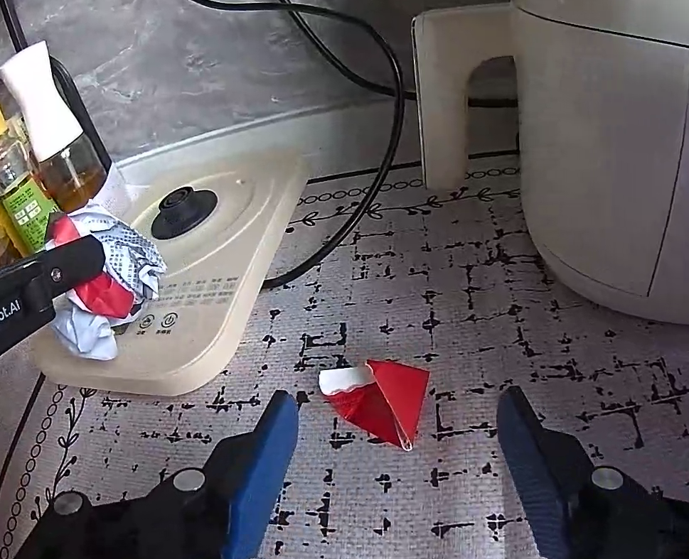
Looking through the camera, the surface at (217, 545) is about 0.06m away.
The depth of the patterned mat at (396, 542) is 0.14m.
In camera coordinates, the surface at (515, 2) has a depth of 0.16m.
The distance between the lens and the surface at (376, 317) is 0.23m.
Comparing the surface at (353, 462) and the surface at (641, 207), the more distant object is the surface at (353, 462).
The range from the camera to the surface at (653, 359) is 0.16m.
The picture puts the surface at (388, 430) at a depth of 0.18m.
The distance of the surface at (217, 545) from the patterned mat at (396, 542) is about 0.10m.
